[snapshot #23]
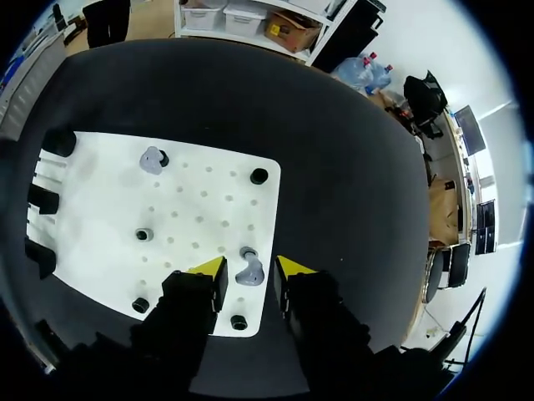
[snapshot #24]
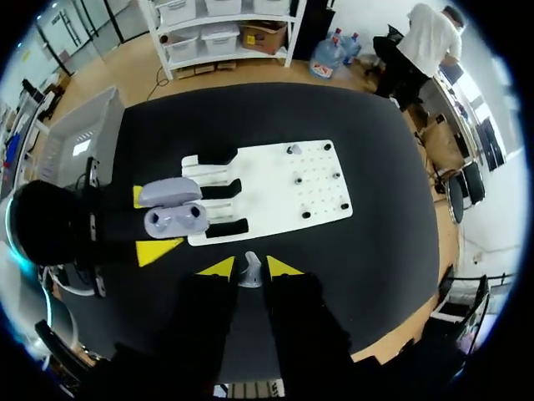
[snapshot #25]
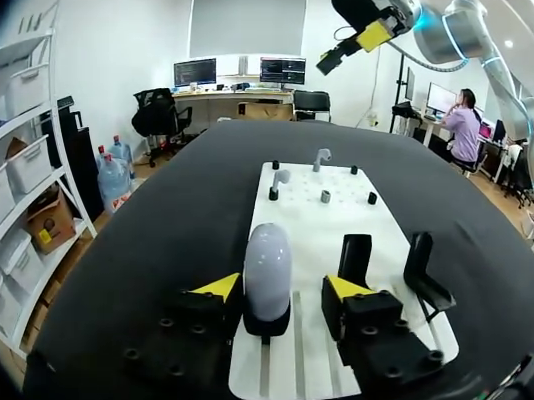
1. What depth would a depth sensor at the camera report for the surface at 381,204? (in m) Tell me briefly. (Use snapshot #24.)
Close to 0.310 meters.
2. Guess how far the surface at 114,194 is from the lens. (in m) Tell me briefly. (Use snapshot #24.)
Depth: 0.278 meters.
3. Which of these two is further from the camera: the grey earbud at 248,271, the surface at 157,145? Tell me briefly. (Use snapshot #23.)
The surface at 157,145.
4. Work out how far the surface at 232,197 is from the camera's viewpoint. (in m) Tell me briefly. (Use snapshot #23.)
The camera is 0.136 meters from the surface at 232,197.
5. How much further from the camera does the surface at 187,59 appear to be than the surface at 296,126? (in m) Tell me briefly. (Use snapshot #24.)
Depth difference is 0.787 meters.
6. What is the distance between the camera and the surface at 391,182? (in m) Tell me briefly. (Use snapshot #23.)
0.198 meters from the camera.
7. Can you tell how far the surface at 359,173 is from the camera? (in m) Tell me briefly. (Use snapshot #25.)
The depth is 0.304 meters.
